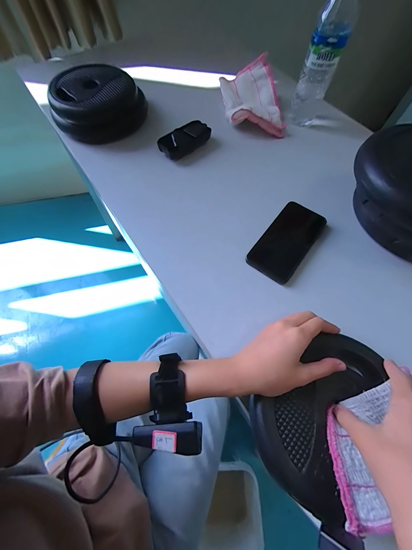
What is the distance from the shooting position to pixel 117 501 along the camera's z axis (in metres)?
0.360

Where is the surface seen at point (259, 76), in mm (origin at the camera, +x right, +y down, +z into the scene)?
(122, -449, 532)

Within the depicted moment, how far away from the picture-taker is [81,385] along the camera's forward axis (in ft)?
0.781

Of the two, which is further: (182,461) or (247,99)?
(247,99)

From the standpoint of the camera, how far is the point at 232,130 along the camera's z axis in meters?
0.534

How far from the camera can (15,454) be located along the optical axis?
0.206 metres

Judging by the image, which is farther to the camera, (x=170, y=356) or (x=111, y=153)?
(x=111, y=153)

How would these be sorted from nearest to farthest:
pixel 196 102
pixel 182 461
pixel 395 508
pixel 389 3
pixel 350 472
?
pixel 395 508, pixel 350 472, pixel 182 461, pixel 196 102, pixel 389 3

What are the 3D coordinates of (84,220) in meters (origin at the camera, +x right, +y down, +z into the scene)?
(-0.697, -0.313, 1.345)

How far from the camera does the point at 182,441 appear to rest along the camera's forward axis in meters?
0.239

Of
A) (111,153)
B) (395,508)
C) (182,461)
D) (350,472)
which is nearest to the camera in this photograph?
(395,508)

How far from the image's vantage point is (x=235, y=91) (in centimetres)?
56.0

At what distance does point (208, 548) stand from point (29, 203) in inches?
67.17

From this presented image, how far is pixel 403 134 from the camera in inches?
12.30

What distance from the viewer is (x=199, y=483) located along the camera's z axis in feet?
1.398

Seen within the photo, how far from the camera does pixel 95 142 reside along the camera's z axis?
48.1cm

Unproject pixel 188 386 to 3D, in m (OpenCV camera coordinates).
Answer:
(-0.018, 0.115, 0.242)

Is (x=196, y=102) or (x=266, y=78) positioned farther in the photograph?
(x=196, y=102)

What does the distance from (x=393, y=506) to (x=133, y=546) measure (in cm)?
36.0

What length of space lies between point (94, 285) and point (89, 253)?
0.214 metres

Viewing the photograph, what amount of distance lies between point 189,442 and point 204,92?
75.5 cm

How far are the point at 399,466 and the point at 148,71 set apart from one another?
88.0cm

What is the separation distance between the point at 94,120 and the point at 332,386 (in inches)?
23.10
